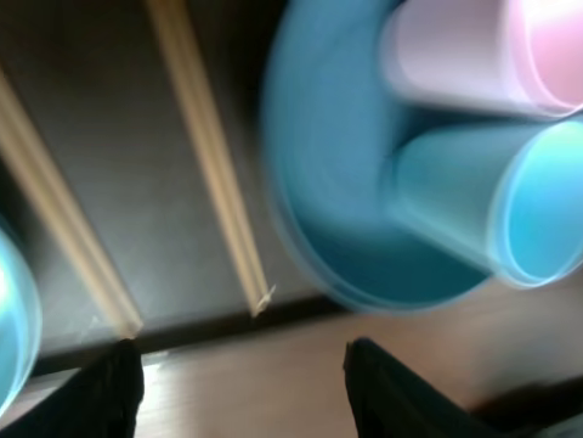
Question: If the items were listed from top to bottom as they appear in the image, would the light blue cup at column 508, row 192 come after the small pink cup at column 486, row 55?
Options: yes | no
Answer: yes

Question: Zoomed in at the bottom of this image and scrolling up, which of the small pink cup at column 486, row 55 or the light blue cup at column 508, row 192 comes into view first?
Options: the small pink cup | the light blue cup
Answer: the light blue cup

